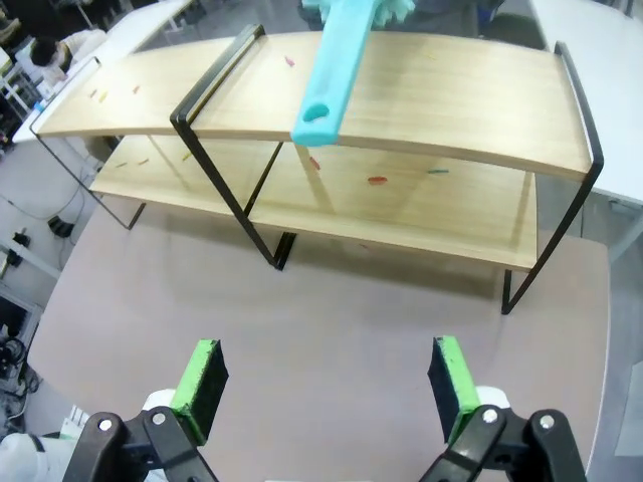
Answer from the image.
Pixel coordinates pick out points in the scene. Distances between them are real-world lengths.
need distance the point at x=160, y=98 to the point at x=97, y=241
55.3 centimeters
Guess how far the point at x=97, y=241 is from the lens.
80.0 centimeters
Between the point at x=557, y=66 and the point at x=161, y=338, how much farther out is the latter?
32.4 centimeters
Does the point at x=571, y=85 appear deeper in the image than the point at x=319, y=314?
no
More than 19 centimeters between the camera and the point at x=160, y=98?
yes
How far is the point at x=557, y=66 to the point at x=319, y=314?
50.0 centimeters
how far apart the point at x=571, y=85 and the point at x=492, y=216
19.8 centimeters
